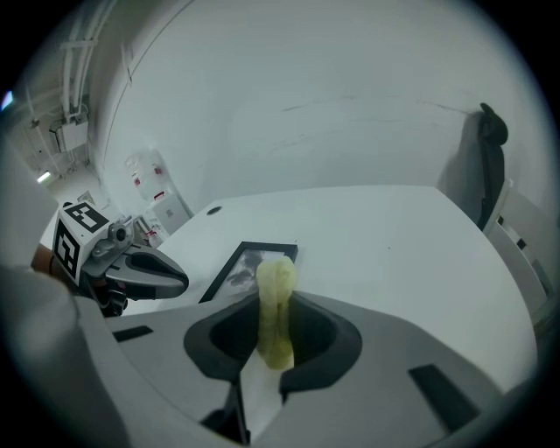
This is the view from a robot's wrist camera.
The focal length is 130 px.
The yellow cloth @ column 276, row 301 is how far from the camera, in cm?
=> About 8.8 cm
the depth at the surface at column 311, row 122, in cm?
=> About 50.5 cm
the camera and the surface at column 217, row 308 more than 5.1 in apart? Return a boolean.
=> False
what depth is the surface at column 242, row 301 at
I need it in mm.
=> About 82 mm
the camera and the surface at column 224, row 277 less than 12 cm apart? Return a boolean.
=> False
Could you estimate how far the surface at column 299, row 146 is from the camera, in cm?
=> About 58.6 cm
